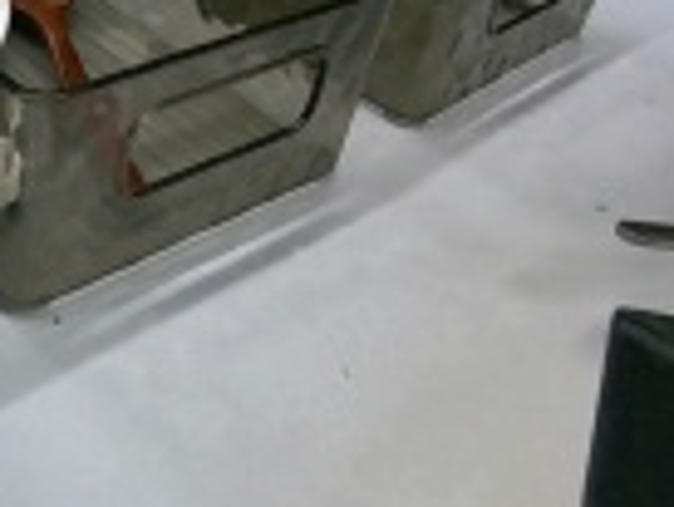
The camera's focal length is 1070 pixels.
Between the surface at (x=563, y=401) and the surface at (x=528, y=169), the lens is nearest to the surface at (x=563, y=401).
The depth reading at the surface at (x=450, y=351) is 343 mm.
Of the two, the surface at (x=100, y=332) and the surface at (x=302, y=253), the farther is the surface at (x=302, y=253).
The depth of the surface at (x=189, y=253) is 344 mm.
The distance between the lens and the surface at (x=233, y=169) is 343 mm.
